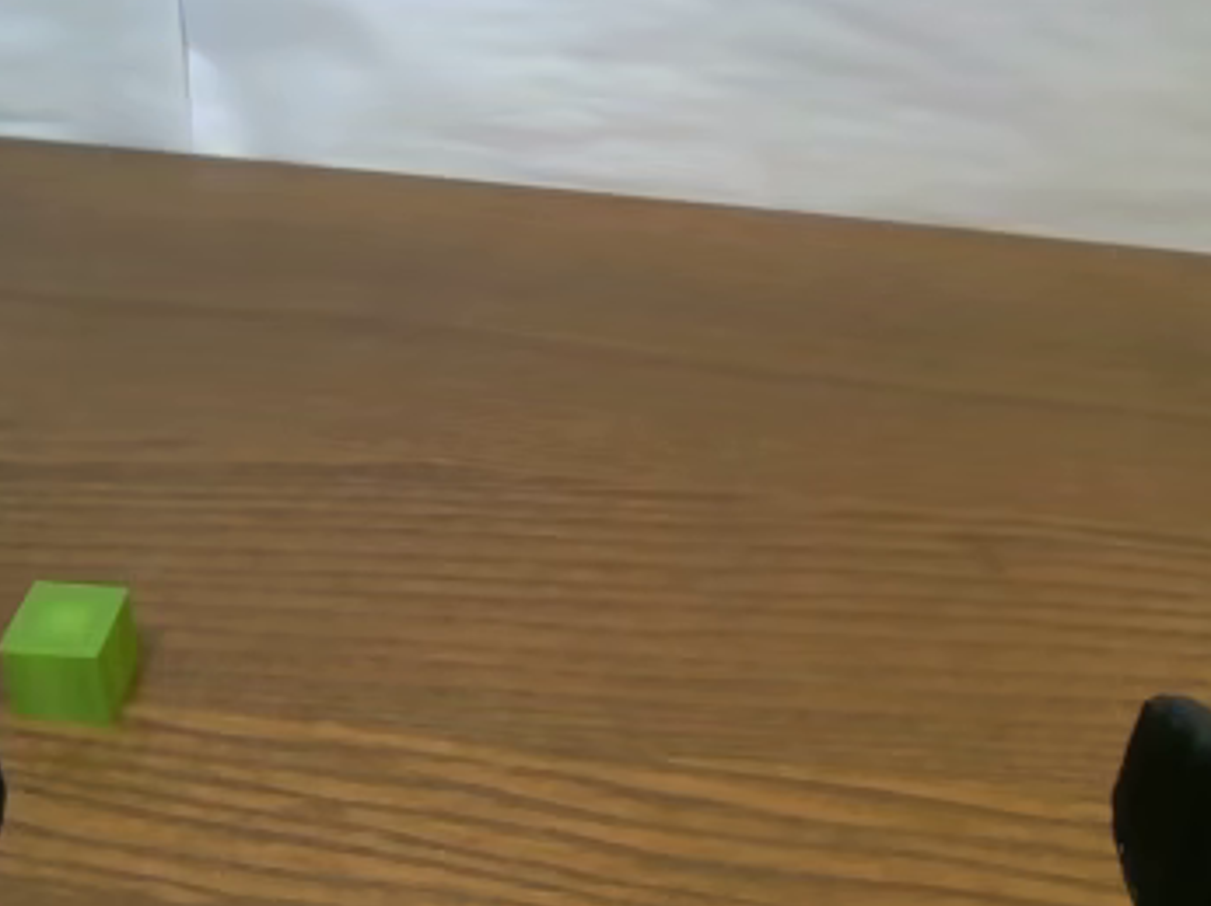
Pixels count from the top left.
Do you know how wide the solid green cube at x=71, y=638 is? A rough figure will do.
approximately 3cm
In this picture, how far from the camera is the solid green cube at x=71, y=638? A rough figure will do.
approximately 30cm
